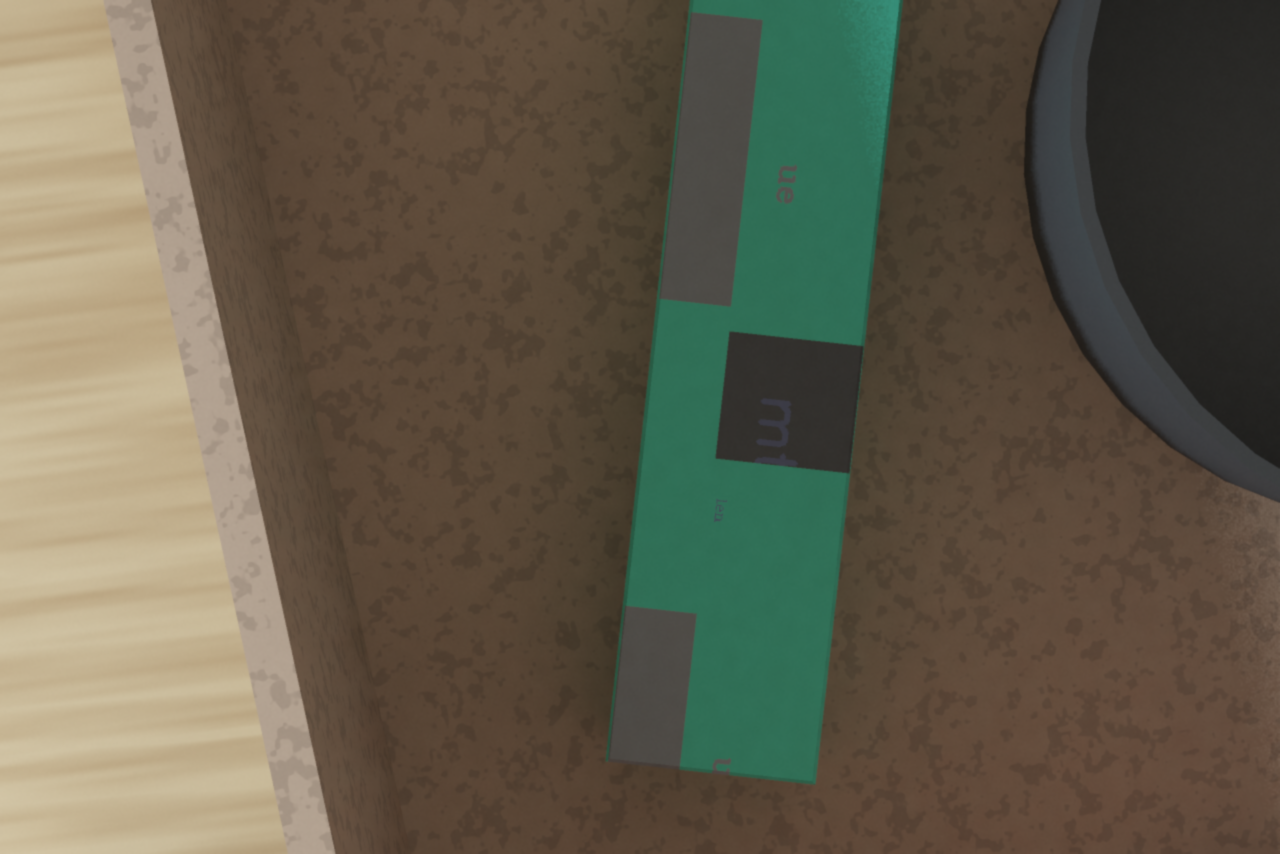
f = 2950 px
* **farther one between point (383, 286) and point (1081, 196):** point (383, 286)
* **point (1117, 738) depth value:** 66.5 centimetres
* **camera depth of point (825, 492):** 62.9 centimetres
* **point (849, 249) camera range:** 62.8 centimetres
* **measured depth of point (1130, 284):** 66.0 centimetres
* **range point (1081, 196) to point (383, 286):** 17.3 centimetres
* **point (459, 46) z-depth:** 66.5 centimetres
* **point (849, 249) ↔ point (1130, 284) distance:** 7.3 centimetres
